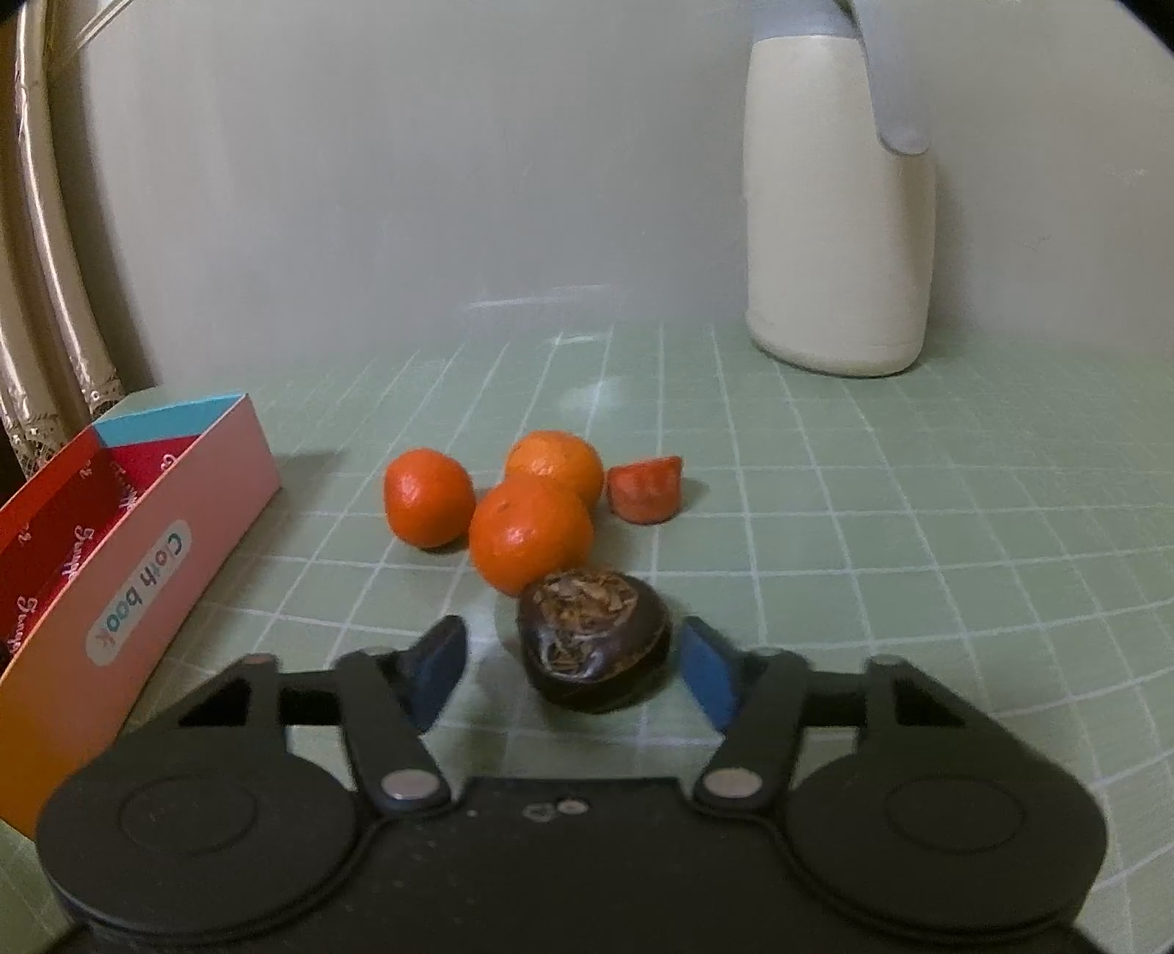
Q: If the fingers spread to 3 inches, is the dark brown wrinkled fruit @ (596, 630) narrow enough for them? Reply YES or NO.
A: YES
Q: Quick one: in the image, is the orange @ (532, 528) right of the box @ (116, 538) or left of it?
A: right
Q: The dark brown wrinkled fruit @ (596, 630) stays where it is. Does the box @ (116, 538) need to be moved left or right to reach it?
A: right
